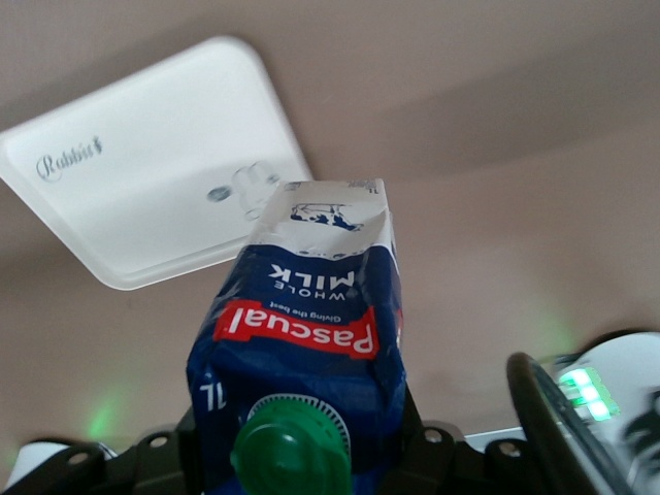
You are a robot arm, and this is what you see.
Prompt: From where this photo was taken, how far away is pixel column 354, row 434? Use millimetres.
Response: The depth is 103 mm.

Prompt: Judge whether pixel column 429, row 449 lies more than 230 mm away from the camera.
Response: Nope

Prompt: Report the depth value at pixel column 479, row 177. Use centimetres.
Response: Looks like 44.1 cm.

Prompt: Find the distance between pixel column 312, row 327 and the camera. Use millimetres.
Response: I'd estimate 118 mm.

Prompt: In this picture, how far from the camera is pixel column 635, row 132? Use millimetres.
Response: 408 mm or so.

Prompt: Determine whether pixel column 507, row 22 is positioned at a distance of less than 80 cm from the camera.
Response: Yep

